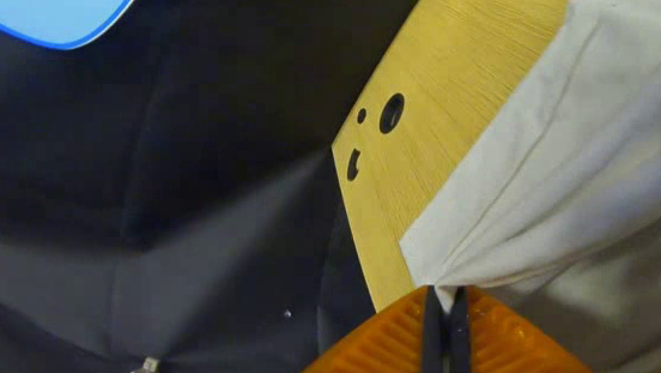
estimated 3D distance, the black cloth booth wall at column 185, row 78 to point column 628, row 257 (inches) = 22.3
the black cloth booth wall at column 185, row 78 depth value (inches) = 20.6
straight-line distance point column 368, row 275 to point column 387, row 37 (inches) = 16.0
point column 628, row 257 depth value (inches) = 5.2
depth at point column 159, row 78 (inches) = 20.1
